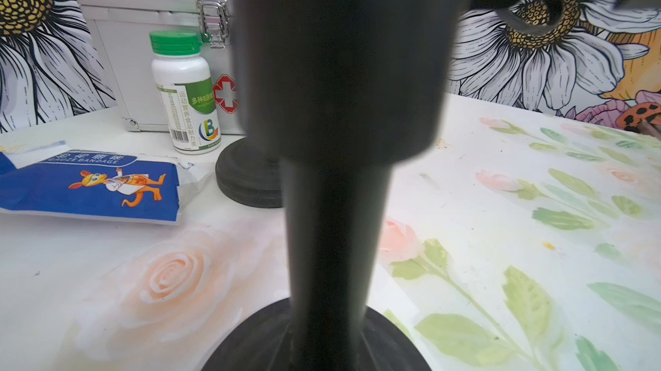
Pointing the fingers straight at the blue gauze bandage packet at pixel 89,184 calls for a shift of sixteen centimetres left and one centimetre up.
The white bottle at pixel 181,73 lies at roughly twenty-four centimetres from the camera.
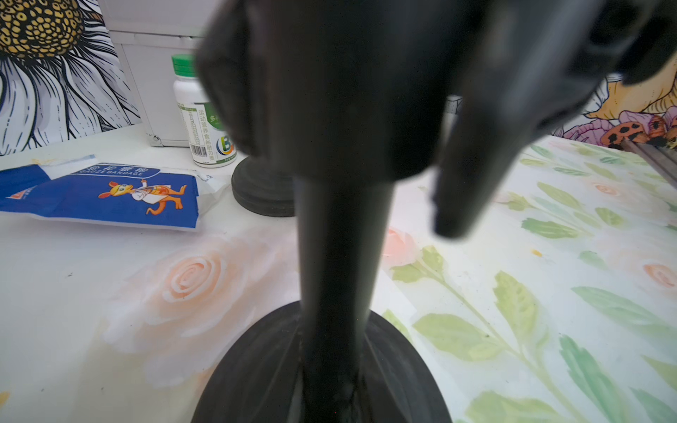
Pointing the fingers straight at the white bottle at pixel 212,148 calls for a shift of fourteen centimetres left and two centimetres up.
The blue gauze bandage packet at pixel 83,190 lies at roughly eighteen centimetres from the camera.
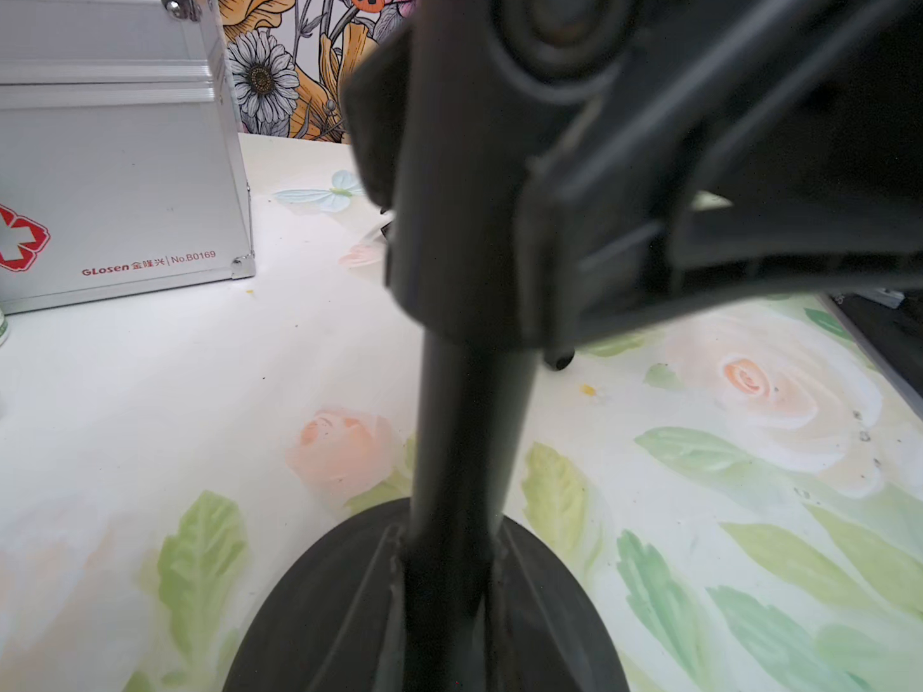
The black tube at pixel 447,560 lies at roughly seven centimetres from the camera.
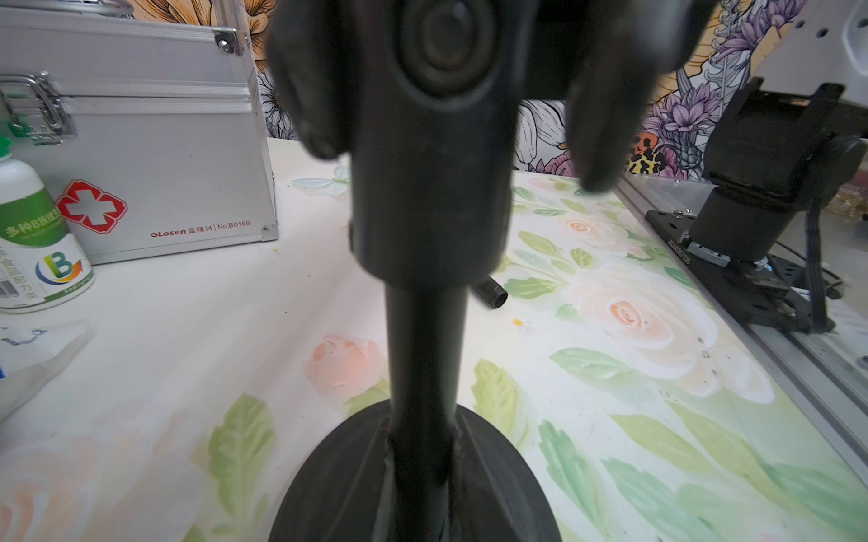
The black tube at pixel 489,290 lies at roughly twenty-five centimetres from the camera.
